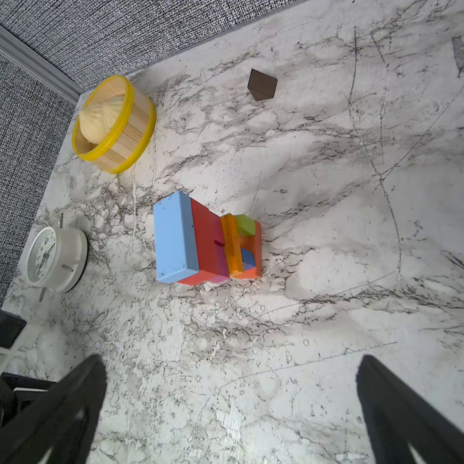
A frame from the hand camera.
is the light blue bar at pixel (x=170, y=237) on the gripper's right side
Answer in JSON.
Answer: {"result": false}
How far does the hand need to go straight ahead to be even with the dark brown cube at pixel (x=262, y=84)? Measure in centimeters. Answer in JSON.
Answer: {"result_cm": 33.4}
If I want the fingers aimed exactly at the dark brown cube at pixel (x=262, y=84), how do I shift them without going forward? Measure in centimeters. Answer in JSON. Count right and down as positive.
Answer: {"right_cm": 4.6, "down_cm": -8.7}
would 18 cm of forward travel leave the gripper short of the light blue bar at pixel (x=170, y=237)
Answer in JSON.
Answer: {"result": false}
